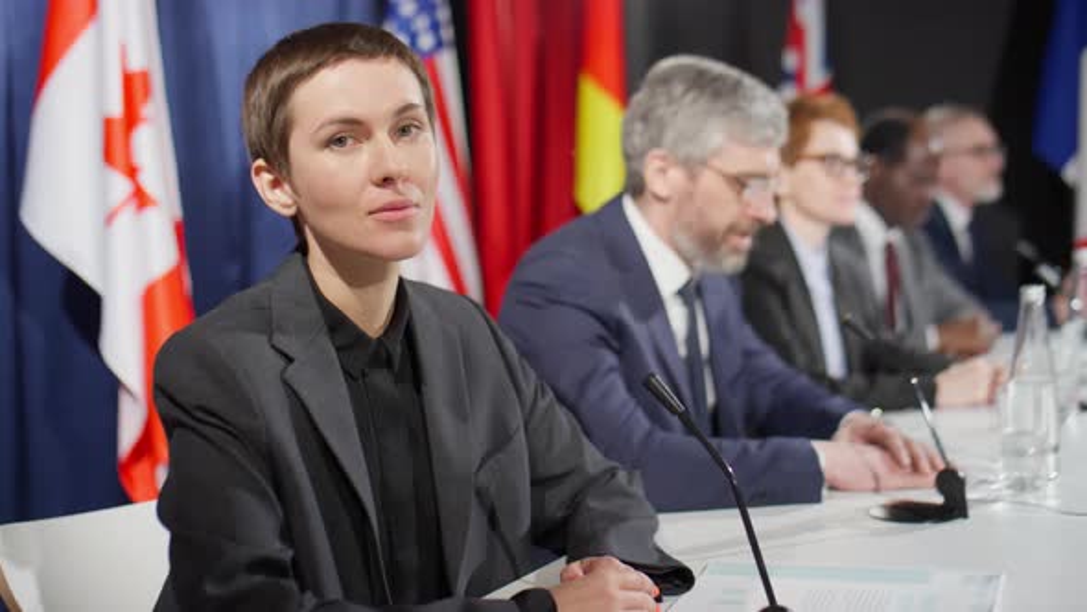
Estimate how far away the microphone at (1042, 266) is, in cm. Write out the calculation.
Opposite edges: (1016, 244), (1061, 283)
Actual size parallel to the image plane ~ 31.1 cm
Size in the image = sqrt((1061 - 1016)**2 + (283 - 244)**2) = 60 px
Focal length ~ 1140 px
Depth = focal length * actual size / size in the image = 1140 * 31.1 / 60 = 590.9 cm
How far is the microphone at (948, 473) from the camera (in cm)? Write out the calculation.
Opposite edges: (848, 315), (881, 519)
Actual size parallel to the image plane ~ 33.2 cm
Size in the image = sqrt((881 - 848)**2 + (519 - 315)**2) = 207 px
Depth = focal length * actual size / size in the image = 1140 * 33.2 / 207 = 182.8 cm
